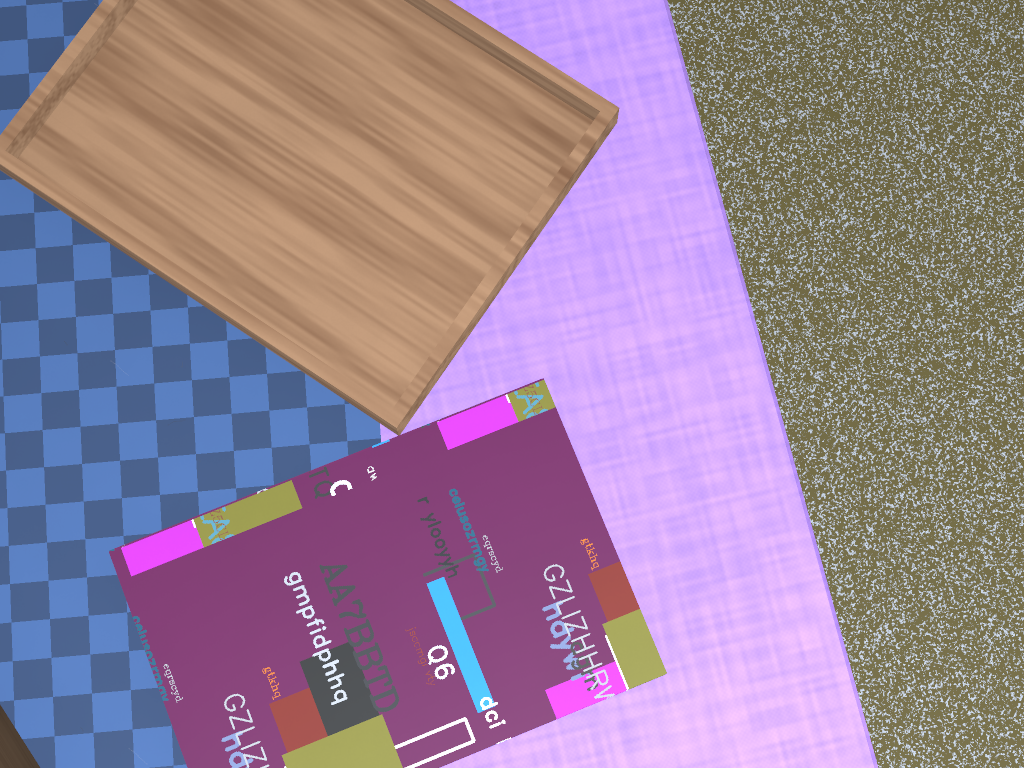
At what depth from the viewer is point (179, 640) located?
828 mm

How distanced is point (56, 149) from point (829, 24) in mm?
1051

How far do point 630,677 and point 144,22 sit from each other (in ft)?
1.204

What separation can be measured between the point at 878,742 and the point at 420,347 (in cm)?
91.9

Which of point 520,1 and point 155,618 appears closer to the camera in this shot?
point 155,618

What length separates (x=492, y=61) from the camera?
0.887m

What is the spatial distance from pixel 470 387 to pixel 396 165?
0.106 meters

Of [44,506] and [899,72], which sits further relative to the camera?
[899,72]

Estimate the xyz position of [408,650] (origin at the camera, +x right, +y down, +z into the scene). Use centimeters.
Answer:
(-4.4, 11.3, 82.7)

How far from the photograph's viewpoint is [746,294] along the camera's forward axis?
2.853 ft

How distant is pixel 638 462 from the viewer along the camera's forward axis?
85.3 cm

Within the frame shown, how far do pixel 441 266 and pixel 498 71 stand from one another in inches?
3.73

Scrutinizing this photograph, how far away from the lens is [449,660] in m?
0.826

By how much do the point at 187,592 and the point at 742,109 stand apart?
1.049 meters

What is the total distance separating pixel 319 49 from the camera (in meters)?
0.889

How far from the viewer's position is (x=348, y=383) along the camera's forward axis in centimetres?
84.0

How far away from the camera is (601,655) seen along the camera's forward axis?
82.6cm

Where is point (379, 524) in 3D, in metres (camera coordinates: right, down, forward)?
(-0.057, 0.060, 0.838)

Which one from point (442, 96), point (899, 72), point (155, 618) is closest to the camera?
point (155, 618)

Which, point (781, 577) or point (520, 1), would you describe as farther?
point (520, 1)

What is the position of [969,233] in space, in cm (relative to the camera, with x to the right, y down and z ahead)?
(40.7, -13.4, 174.0)

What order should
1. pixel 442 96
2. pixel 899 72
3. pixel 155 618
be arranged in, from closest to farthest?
1. pixel 155 618
2. pixel 442 96
3. pixel 899 72

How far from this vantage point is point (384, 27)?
35.07 inches
